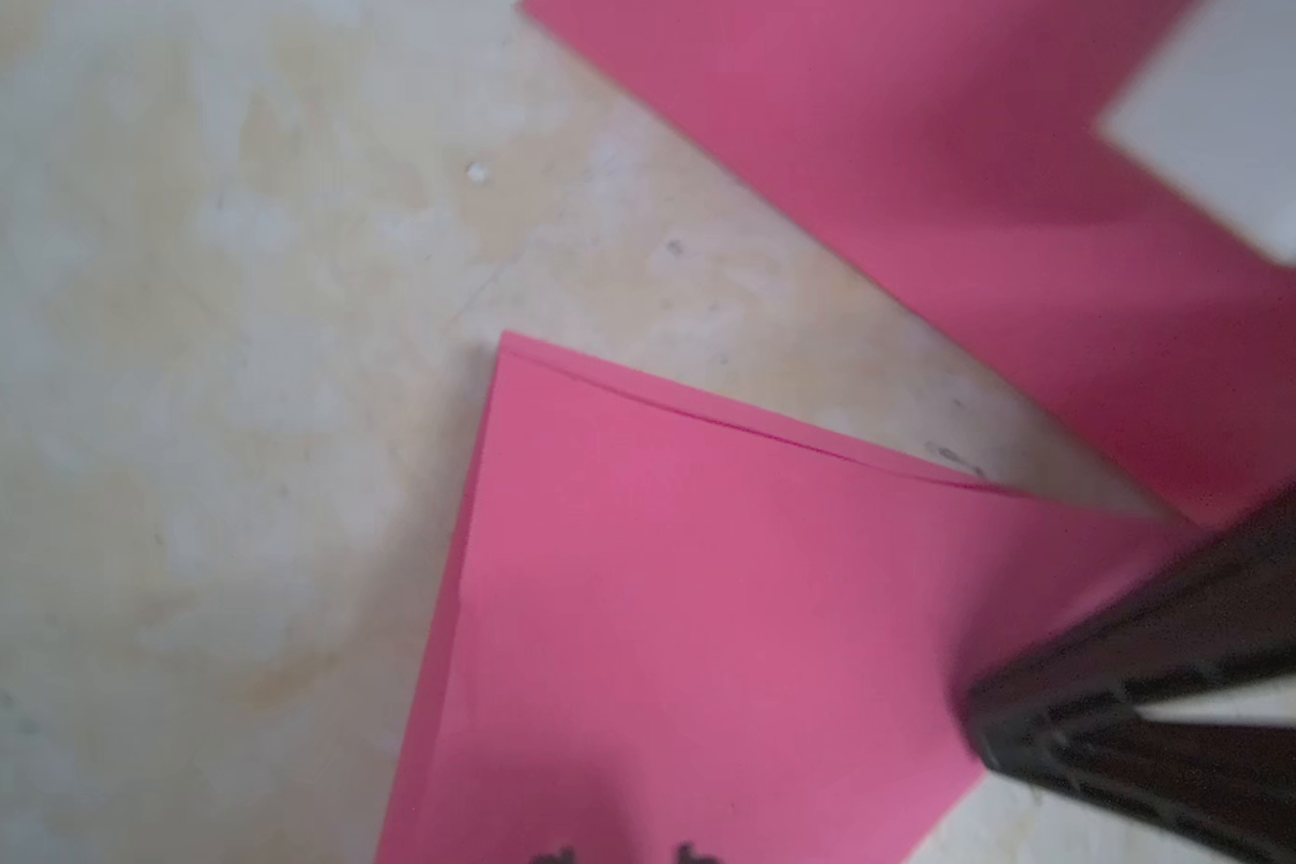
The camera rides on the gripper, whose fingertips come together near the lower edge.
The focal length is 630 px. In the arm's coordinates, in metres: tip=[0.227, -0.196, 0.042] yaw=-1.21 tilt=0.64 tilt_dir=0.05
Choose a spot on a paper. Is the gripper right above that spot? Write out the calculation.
Paper: at (844, 80)
Where the gripper would land: (574, 818)
Gap right in the image ≈ 0.052 m
Gap up in the image ≈ 0.133 m
Image right, in the arm's axes = (cos(yaw), sin(yaw)) = (cos(-1.21), sin(-1.21)) = (0.353, -0.936)
Image up, in the arm's axes = (-sin(yaw), cos(yaw)) = (0.936, 0.353)
Move = gap right × image right + gap up × image up = 0.052 × (0.353, -0.936) + 0.133 × (0.936, 0.353) = (0.143, -0.002) m
New position = tip + move = (0.227, -0.196) + (0.143, -0.002) = (0.370, -0.198) m
Length of the move = √(0.143² + (-0.002)²) = 0.143 m
Lined up (within 0.02 m)? 0.143 ≥ 0.02, so no
